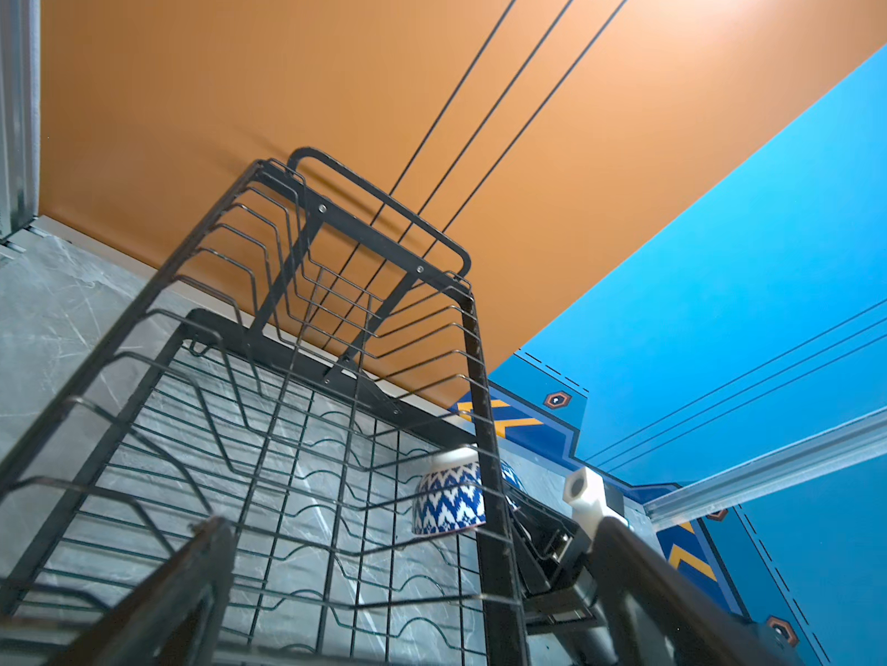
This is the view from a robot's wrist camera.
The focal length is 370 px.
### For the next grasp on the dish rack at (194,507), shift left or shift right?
left

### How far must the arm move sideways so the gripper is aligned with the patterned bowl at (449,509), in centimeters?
right by 3.1 cm

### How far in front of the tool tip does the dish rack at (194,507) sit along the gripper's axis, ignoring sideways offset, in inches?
~6.9 in

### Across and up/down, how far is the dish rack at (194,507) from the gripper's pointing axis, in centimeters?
left by 19.8 cm and down by 20.2 cm

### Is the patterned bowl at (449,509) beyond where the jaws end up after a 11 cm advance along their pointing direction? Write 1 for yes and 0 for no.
1

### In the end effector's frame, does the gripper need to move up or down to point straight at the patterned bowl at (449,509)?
down

